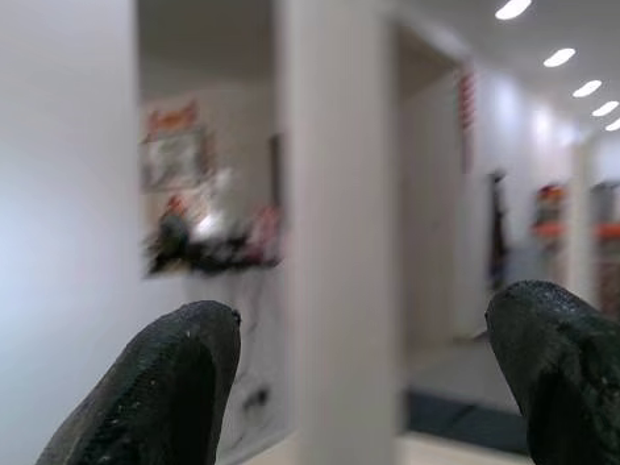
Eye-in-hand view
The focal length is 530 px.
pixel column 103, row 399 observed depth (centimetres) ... 6
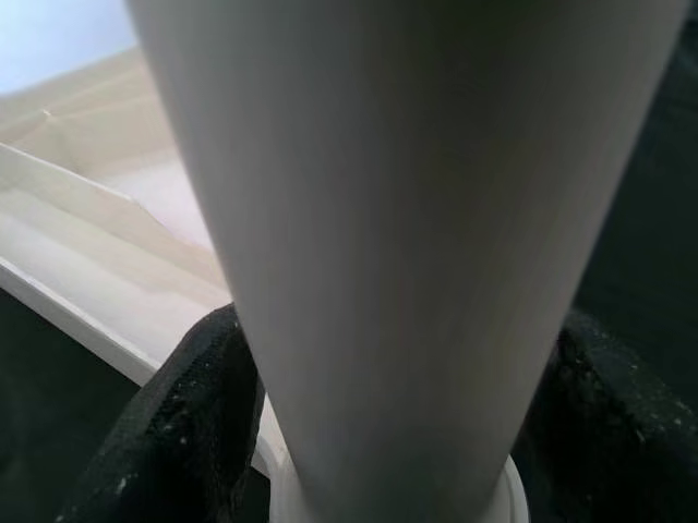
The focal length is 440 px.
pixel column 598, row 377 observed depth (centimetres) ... 6
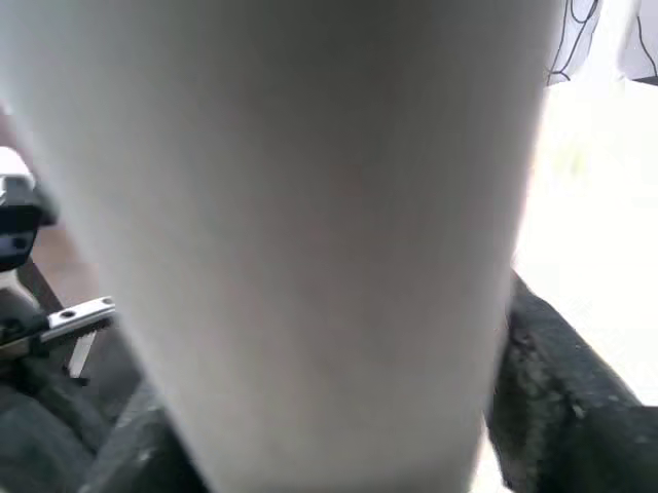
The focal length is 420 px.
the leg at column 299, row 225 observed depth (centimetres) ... 4
